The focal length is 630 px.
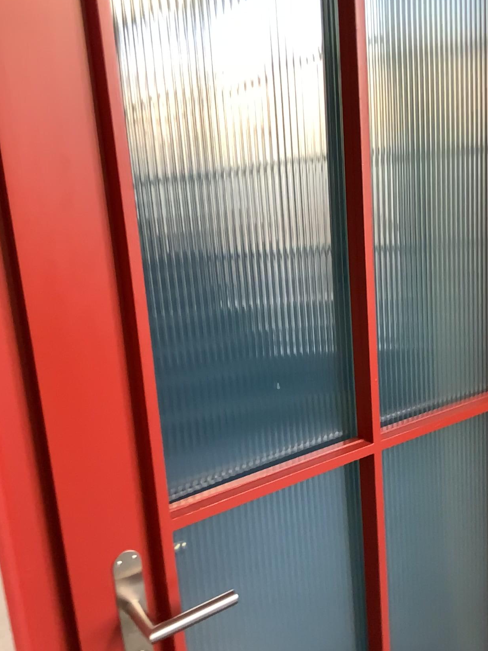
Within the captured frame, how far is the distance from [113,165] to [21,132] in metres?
0.10

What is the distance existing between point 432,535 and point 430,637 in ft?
1.04

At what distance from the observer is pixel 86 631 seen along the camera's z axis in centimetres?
83

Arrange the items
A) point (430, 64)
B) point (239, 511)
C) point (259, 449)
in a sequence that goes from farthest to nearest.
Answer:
point (259, 449) > point (430, 64) > point (239, 511)

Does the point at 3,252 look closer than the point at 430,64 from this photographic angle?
Yes

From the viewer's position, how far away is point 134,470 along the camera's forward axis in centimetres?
84

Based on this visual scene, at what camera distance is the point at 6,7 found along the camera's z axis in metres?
0.70

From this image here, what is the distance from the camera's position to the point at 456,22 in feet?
4.60

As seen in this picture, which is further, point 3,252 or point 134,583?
point 134,583

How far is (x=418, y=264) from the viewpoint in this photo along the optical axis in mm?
1580

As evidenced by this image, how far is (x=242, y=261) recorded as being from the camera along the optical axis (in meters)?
3.55

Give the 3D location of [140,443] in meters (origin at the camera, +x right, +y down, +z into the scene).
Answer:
(-0.13, 0.15, 0.83)

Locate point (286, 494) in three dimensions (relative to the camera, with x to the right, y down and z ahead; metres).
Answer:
(0.07, 0.27, 1.01)

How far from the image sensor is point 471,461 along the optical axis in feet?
5.20

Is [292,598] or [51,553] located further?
[292,598]

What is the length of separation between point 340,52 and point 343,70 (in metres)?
0.03

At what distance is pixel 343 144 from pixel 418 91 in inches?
25.8

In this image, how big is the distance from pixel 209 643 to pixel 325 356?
2256 millimetres

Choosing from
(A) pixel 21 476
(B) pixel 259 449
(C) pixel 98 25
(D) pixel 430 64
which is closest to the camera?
(C) pixel 98 25

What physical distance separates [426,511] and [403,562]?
0.16 m

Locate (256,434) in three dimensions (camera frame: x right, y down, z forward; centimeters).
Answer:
(6, 52, 301)

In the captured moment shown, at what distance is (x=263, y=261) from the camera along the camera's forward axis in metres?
3.54

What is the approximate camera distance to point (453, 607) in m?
1.71
